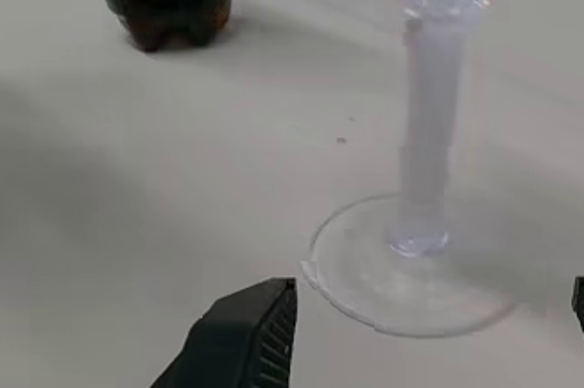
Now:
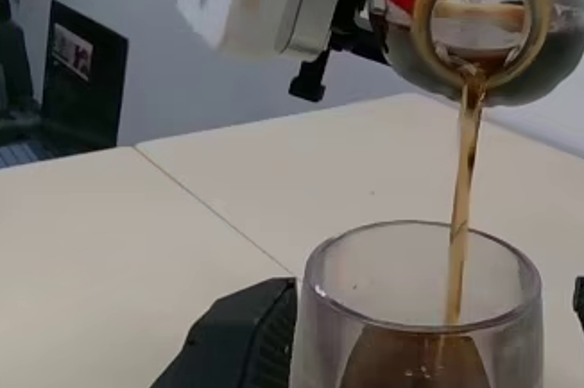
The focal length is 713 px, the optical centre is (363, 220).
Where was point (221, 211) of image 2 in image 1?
out of view
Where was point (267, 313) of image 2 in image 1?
on the gripper
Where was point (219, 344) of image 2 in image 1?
on the gripper
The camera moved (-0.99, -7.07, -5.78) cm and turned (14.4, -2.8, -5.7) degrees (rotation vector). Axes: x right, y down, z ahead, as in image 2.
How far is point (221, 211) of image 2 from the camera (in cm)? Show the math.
Same point in image 1: out of view, so can't triangulate
Estimated depth ≈ 60.8 cm
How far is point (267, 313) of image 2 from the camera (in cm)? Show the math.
Same point in image 1: it moves with the camera, so can't triangulate
Estimated depth ≈ 8.3 cm
